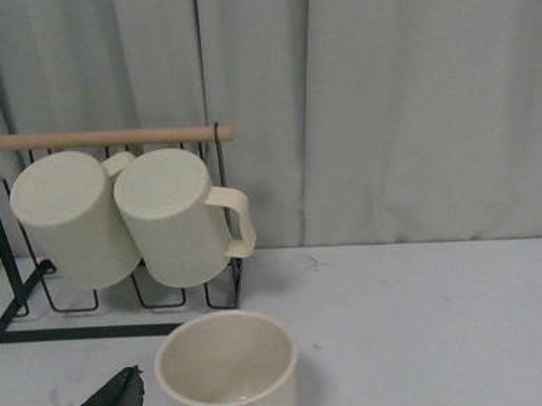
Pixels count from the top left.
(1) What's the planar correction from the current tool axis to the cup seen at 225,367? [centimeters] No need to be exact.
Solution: You'd move 7 centimeters left and 23 centimeters down.
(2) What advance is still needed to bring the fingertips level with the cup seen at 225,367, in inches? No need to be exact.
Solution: Still 10 inches.
